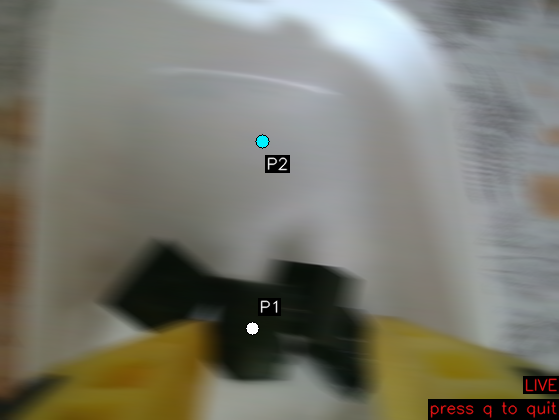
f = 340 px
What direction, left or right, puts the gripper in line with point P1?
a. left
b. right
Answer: a.
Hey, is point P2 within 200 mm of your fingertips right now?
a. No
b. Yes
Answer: b.
